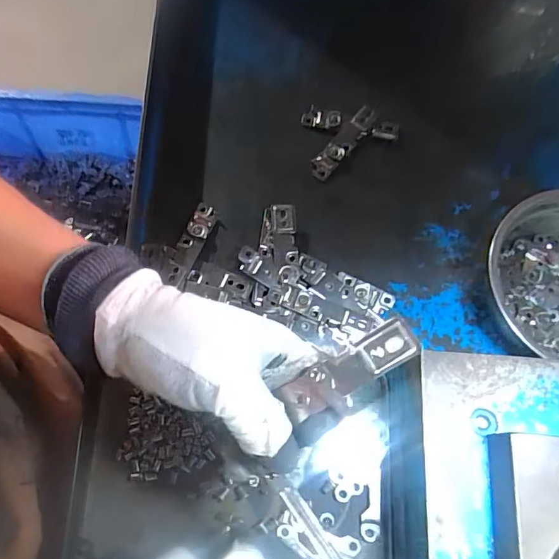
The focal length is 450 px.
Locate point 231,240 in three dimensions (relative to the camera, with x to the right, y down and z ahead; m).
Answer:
(-0.044, -0.030, 0.390)

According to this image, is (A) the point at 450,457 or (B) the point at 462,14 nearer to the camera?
(A) the point at 450,457

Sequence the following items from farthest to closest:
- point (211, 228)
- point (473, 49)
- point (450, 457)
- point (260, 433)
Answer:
point (473, 49) > point (211, 228) > point (450, 457) > point (260, 433)

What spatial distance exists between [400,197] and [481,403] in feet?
0.714

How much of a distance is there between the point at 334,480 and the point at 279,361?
0.369 feet

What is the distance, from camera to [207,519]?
0.857 feet

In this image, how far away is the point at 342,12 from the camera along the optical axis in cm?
47.0

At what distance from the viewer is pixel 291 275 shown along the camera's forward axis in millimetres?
379

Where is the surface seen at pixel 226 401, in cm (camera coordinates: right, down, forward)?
(-2.4, 5.4, 19.0)

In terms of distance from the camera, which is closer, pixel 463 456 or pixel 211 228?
pixel 463 456

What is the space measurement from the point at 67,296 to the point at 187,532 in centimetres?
16.3

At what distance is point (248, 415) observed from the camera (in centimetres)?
19.2

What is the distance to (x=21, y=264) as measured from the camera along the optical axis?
9.47 inches

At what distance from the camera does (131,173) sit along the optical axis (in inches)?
35.18

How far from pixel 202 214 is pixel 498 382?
251 mm

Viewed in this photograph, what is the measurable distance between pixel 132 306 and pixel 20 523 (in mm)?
166

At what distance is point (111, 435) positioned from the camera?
0.895ft

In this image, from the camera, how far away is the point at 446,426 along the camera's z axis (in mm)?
261

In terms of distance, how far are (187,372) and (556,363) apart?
0.717 feet

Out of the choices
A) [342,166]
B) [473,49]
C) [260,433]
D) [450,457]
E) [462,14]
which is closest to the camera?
[260,433]

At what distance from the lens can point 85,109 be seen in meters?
0.780

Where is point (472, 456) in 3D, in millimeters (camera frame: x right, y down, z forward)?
(105, 100, 256)

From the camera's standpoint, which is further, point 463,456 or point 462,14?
point 462,14
